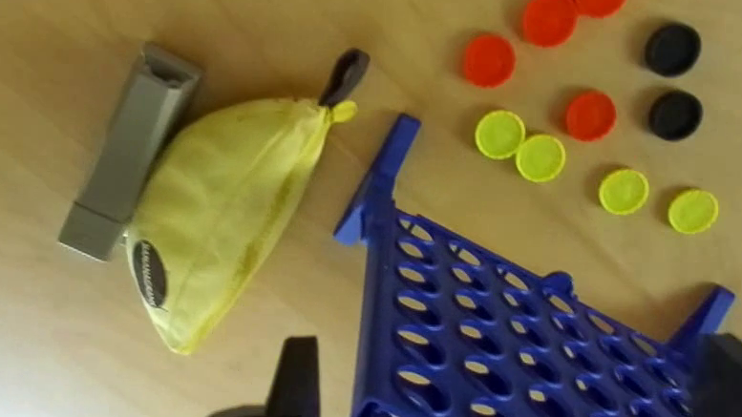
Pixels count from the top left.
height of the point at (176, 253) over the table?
1.9in

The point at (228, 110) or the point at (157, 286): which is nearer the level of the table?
the point at (228, 110)

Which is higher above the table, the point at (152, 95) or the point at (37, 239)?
the point at (152, 95)

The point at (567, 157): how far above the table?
0.0in

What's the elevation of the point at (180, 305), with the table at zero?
1.8in

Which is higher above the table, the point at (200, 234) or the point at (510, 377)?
the point at (510, 377)

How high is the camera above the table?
17.9in

